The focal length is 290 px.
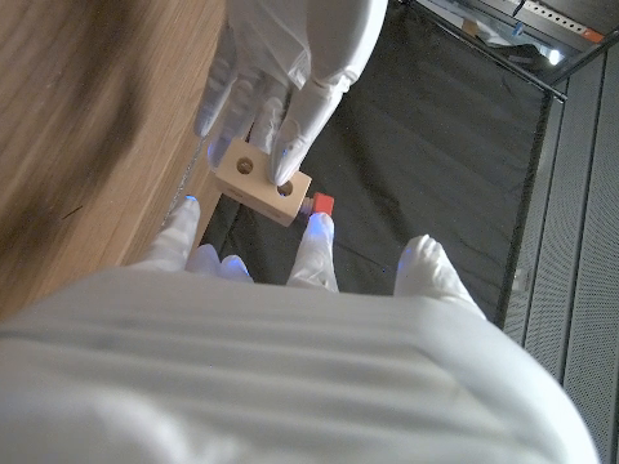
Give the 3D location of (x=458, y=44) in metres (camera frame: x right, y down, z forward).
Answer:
(0.474, -0.560, 1.002)

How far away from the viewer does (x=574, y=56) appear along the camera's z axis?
6.365 ft

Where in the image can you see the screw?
(323, 204)

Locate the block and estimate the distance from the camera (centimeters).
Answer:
(263, 183), 19.4 centimeters

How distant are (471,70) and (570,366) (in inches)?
44.03

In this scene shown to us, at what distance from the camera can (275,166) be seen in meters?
0.187

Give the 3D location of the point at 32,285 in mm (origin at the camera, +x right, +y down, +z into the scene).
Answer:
(-220, 39, 204)

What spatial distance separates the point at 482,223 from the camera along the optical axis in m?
0.873

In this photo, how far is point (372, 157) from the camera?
0.839 meters

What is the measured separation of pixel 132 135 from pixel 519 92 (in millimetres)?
1173

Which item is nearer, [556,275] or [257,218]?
[257,218]

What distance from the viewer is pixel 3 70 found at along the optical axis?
0.137 metres

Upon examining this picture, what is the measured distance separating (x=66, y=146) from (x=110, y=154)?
0.049m

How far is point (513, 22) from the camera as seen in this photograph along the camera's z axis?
6.198 ft

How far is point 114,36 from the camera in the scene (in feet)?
0.665

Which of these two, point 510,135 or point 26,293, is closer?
point 26,293

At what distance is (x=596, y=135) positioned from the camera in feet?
5.349

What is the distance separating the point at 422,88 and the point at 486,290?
580 millimetres

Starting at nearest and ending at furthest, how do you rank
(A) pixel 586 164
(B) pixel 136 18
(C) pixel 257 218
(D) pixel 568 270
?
(B) pixel 136 18
(C) pixel 257 218
(D) pixel 568 270
(A) pixel 586 164
